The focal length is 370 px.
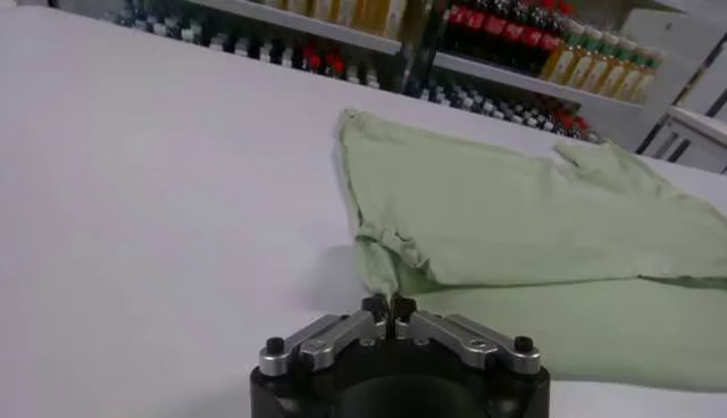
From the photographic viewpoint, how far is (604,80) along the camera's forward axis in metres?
1.33

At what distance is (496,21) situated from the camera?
115.0cm

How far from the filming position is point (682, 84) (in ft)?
4.14

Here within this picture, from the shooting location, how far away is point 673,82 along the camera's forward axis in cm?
128.9

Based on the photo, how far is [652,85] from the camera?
1.36 m

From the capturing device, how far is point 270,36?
3.794ft

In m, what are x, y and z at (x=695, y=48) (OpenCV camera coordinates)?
(1.106, -0.552, 1.244)

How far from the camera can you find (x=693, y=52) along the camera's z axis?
125.0 cm

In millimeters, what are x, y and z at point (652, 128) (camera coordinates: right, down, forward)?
(1038, -304, 1341)

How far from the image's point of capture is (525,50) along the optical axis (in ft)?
4.04

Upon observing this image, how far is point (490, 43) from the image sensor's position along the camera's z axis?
121.0 cm

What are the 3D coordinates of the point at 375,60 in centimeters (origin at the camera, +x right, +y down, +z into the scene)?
(2.8, -50.8, 124.6)
